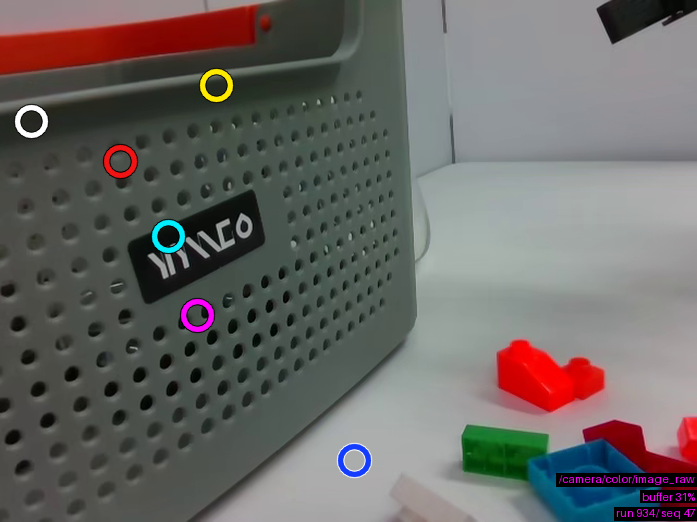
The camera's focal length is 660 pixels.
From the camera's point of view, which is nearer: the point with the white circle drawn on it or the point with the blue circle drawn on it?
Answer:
the point with the white circle drawn on it
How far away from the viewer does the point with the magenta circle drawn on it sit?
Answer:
23.0 cm
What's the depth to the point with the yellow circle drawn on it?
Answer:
22.1 cm
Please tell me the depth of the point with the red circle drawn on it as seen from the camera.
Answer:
20.2 cm
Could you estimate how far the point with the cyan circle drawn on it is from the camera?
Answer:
21.8 cm
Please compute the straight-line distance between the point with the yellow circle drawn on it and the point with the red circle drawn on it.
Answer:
4.2 cm
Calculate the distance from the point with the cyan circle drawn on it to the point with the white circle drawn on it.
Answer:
5.6 cm
